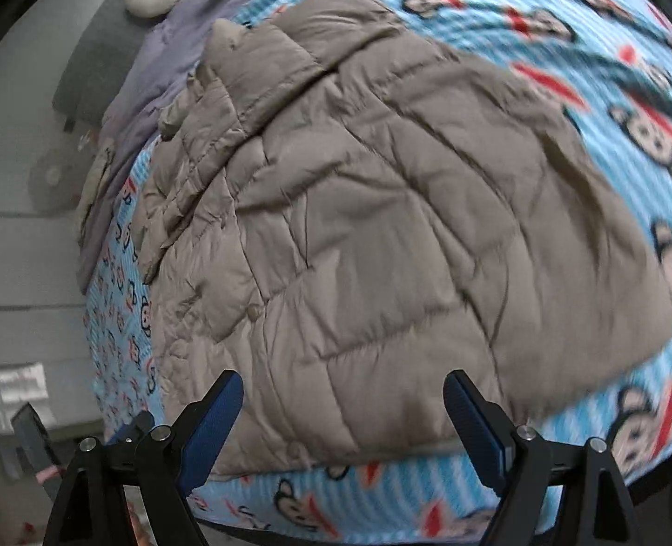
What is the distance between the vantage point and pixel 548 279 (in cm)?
12.1

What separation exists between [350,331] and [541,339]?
11.6 cm

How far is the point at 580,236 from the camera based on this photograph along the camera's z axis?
0.11 meters

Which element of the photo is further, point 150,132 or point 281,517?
point 150,132

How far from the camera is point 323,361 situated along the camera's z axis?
0.618 feet

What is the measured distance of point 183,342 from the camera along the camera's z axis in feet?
1.15

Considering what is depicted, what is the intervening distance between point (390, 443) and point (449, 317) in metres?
0.09

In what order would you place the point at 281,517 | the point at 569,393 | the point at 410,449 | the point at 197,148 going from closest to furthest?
the point at 569,393, the point at 410,449, the point at 281,517, the point at 197,148

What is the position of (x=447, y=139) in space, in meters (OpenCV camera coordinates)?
(0.073, -0.091, 0.166)

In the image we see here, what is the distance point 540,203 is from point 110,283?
0.86 metres

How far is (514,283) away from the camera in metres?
0.13

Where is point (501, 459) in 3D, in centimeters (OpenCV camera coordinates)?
(4.6, 5.0, 5.6)

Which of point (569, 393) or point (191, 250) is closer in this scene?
point (569, 393)

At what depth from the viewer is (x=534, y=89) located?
13.8cm

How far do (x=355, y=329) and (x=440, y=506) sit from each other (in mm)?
136

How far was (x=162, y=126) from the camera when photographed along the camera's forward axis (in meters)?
0.40

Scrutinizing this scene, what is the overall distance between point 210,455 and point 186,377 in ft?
1.06

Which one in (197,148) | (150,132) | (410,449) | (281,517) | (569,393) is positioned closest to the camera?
(569,393)

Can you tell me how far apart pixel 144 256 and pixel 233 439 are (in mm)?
354

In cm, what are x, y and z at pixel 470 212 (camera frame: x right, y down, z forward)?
(7.7, -3.6, 15.1)

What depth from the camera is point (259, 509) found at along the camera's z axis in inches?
9.08

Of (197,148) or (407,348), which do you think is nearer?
(407,348)

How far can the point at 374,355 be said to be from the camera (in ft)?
0.55
